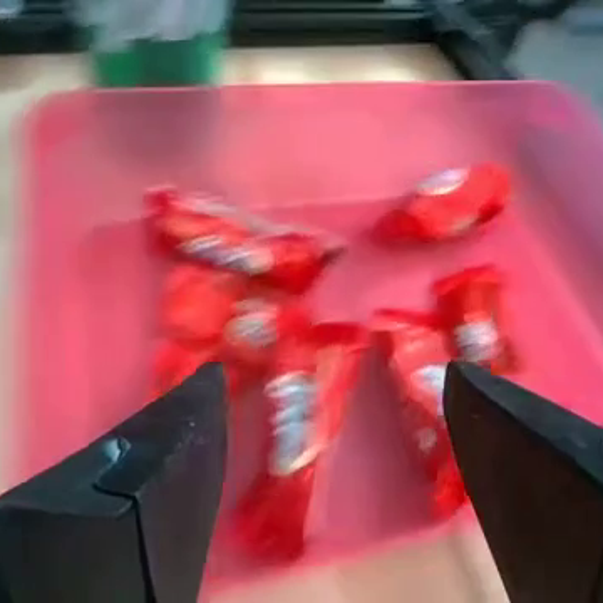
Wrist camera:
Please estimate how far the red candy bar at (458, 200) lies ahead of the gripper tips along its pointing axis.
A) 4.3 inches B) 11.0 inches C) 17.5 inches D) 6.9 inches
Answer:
D
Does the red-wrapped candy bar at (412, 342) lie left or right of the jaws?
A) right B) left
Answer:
A
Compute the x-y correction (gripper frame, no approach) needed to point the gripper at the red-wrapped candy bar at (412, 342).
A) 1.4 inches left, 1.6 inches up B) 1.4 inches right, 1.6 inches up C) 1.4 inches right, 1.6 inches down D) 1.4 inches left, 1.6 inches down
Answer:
C
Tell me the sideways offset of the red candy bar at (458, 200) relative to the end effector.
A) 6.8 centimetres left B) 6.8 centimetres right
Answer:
B
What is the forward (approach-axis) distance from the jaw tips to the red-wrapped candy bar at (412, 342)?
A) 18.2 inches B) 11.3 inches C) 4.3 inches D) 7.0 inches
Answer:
C
